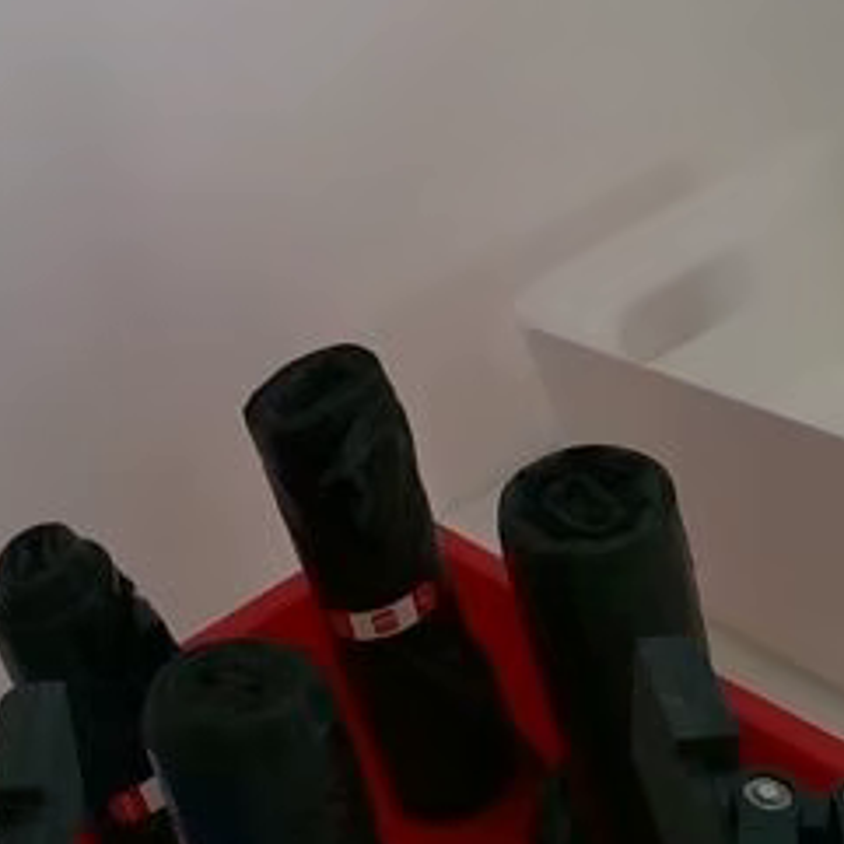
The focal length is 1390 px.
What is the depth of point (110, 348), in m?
0.537
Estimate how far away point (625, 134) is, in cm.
64.4
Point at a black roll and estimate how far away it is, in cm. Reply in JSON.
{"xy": [327, 422], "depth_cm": 39.1}
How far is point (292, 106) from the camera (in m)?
0.557
